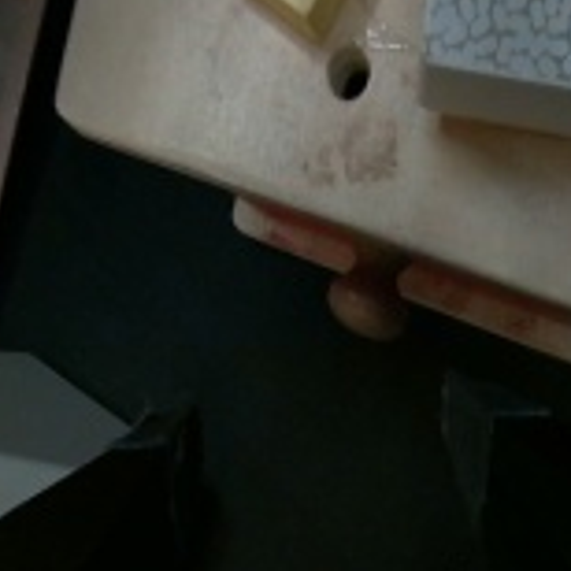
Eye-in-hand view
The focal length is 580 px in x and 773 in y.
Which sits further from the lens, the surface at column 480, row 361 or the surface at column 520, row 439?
surface at column 480, row 361

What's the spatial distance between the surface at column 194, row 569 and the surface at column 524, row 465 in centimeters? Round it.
15

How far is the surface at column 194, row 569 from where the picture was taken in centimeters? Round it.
22

